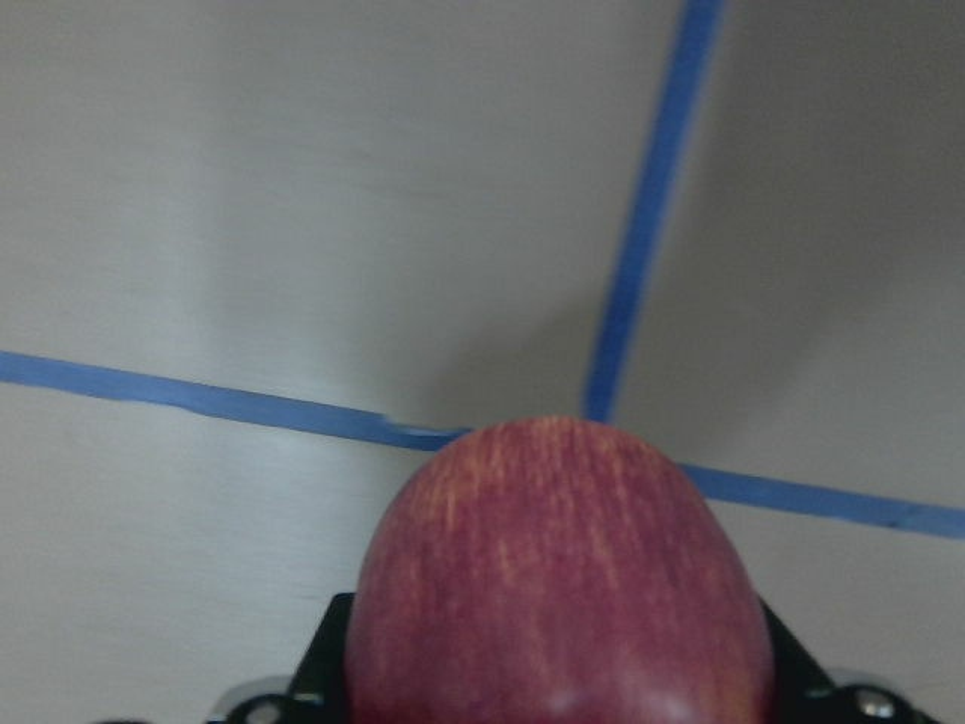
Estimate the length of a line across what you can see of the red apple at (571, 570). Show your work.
True span ≈ 7.1 cm
Endpoints: (362, 570), (744, 570)
Span in pixels = 744 − 362 = 382 px
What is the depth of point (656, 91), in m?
0.183
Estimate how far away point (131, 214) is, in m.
0.197
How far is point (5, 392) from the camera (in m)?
0.215
